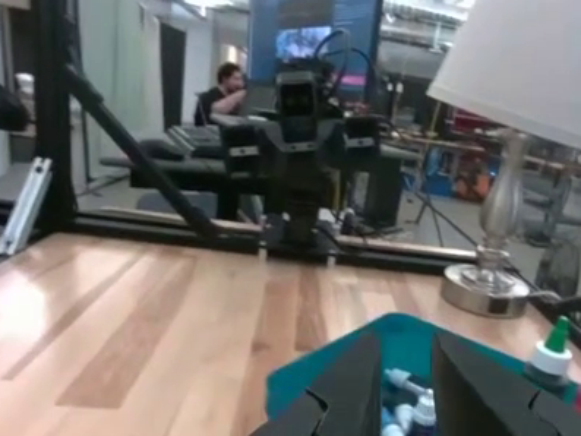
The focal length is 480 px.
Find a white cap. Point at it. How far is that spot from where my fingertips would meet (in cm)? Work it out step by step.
Where the fingertips would meet: pixel (405, 348), depth ≈ 10.9 cm
White cap: pixel (552, 360), depth ≈ 34.5 cm
Ahead = object depth - fingertip depth = 34.5 - 10.9 = 23.6 cm
Right of the fingertips ≈ 13.0 cm
Down from the fingertips ≈ 5.0 cm
Distance = sqrt(ahead^2 + right^2 + down^2) = sqrt(23.6^2 + 13.0^2 + 5.0^2) = 27.4 cm
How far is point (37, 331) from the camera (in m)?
0.447
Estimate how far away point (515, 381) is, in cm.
7.8
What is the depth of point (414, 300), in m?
0.679
